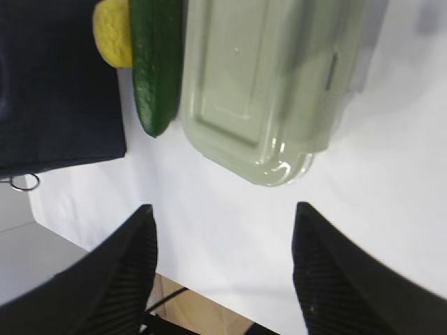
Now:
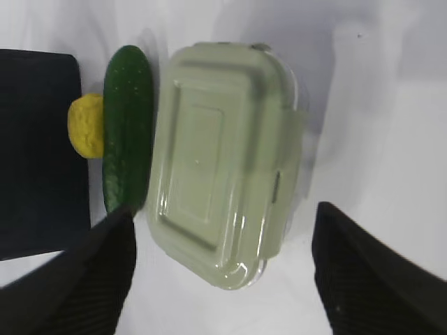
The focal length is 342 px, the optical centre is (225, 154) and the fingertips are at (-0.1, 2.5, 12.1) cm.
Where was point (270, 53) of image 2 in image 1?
out of view
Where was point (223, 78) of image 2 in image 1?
out of view
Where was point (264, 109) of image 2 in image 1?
out of view
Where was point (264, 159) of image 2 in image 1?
[319, 31]
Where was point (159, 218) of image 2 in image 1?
[194, 118]
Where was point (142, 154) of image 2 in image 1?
[172, 57]
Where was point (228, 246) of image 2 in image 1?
[270, 143]
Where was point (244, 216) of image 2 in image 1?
[290, 108]
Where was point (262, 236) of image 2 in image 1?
[312, 129]
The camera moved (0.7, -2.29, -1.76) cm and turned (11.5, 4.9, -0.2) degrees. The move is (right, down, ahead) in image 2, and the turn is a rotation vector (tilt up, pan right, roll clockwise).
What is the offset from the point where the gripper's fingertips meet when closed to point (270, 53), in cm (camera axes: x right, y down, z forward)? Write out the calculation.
In image 1: out of view, so can't triangulate
Estimated depth: about 18.6 cm
Right of the camera = (x - centre x) * depth / focal length = (270 - 225) * 18.6 / 342 = 2.4 cm
Down from the camera = (y - centre y) * depth / focal length = (53 - 154) * 18.6 / 342 = -5.5 cm
Offset = (right, down, depth) - fingertips = (2.4, -5.5, 18.6) - (-0.1, 2.5, 12.1) = (2.5, -8.0, 6.5) cm
Between the fingers? no
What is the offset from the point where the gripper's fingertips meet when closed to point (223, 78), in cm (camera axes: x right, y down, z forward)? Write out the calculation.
In image 1: out of view, so can't triangulate
Estimated depth: about 19.4 cm
Right of the camera = (x - centre x) * depth / focal length = (223 - 225) * 19.4 / 342 = -0.1 cm
Down from the camera = (y - centre y) * depth / focal length = (78 - 154) * 19.4 / 342 = -4.3 cm
Offset = (right, down, depth) - fingertips = (-0.1, -4.3, 19.4) - (-0.1, 2.5, 12.1) = (0.0, -6.8, 7.3) cm
Between the fingers? no
